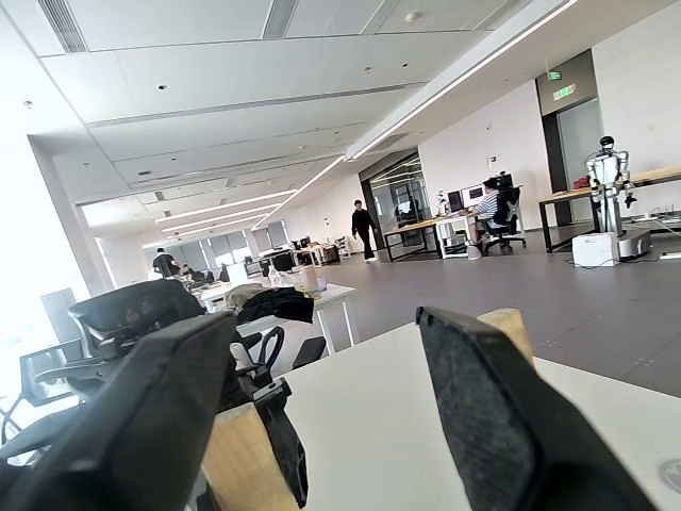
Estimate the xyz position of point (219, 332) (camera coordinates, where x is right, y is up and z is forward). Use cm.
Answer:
(-3.1, -1.3, 8.8)

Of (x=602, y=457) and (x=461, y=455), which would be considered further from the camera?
(x=461, y=455)

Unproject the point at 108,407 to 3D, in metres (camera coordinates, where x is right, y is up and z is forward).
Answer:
(-0.044, -0.024, 0.063)

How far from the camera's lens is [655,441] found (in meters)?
0.309

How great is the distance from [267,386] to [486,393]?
213mm

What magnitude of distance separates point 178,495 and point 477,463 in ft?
0.219

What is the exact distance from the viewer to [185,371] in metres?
0.074

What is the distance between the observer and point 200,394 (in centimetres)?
8.0

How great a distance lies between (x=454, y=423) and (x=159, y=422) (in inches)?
2.63

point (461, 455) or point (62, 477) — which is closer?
point (62, 477)

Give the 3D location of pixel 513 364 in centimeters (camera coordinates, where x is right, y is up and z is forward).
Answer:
(3.7, -1.6, 6.6)

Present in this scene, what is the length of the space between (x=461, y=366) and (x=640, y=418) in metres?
0.421

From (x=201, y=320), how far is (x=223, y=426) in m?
0.101

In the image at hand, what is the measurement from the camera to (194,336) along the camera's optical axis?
0.078m

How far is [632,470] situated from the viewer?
0.958 ft

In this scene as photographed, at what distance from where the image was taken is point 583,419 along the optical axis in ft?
0.195

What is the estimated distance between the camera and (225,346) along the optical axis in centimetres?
9.1

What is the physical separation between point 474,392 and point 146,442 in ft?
0.223

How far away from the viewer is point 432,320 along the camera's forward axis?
3.54 inches

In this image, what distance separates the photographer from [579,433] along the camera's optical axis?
2.21 inches
